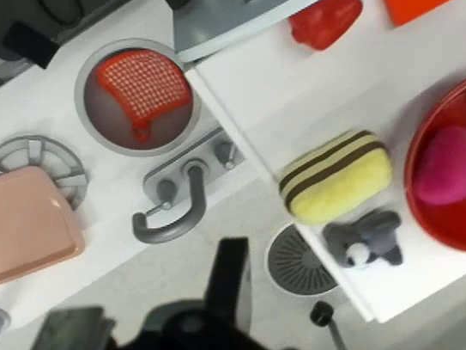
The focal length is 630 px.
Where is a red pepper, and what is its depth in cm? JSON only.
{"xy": [324, 19], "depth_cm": 41.9}
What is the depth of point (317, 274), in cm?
155.8
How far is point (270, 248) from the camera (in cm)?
149.9
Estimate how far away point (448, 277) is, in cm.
57.6
